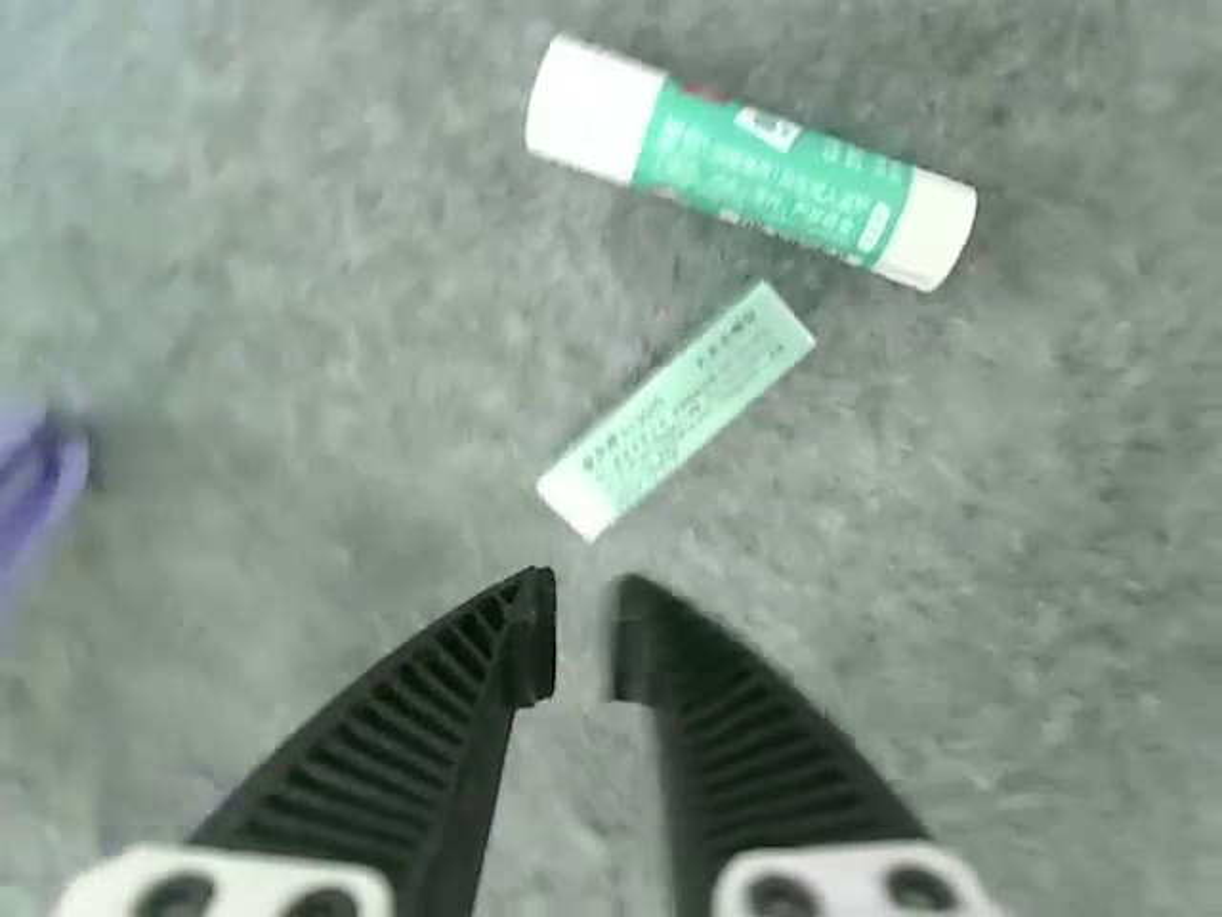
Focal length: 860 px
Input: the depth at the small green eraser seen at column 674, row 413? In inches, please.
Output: 6.5 inches
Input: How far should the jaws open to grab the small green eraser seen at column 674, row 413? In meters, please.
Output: 0.017 meters
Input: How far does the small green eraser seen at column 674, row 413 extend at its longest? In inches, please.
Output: 2.4 inches
